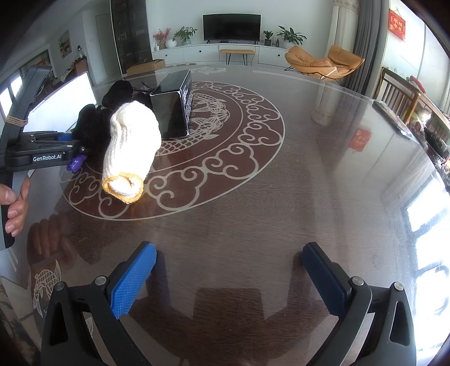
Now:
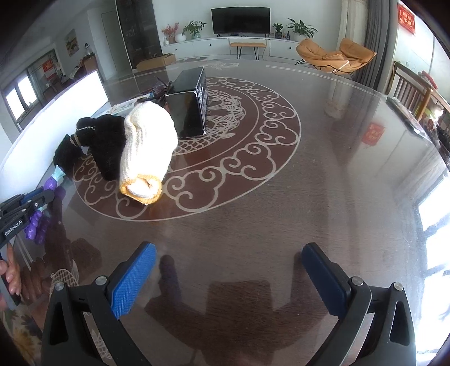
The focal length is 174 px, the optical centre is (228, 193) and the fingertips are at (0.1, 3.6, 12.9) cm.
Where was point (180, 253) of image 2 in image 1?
[162, 252]
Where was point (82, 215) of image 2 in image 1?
[66, 215]
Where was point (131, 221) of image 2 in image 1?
[113, 220]
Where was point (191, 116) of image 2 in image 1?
[175, 118]
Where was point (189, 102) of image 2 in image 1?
[174, 104]
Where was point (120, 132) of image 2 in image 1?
[106, 130]
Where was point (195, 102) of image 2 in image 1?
[179, 103]
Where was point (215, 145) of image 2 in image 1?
[198, 146]
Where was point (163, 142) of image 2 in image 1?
[147, 141]
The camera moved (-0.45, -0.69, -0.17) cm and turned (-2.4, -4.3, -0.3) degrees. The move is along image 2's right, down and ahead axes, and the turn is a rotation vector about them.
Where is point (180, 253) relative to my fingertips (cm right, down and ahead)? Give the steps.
Match in image 1: (162, 252)
Lens distortion: too large to triangulate
Depth ≈ 11.9 cm
Right of the camera ≈ -3.5 cm
Down from the camera ≈ 4.4 cm
Offset = (right, down, depth) - fingertips = (-3.5, 4.4, 11.9) - (0.1, 3.6, 12.9) = (-3.6, 0.8, -1.0) cm
Between the fingers? maybe
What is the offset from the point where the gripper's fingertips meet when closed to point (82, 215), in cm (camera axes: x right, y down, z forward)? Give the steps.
Match in image 1: (66, 215)
Lens distortion: too large to triangulate
Depth ≈ 14.0 cm
Right of the camera ≈ -16.1 cm
Down from the camera ≈ 2.4 cm
Offset = (right, down, depth) - fingertips = (-16.1, 2.4, 14.0) - (0.1, 3.6, 12.9) = (-16.2, -1.2, 1.1) cm
Between the fingers? no
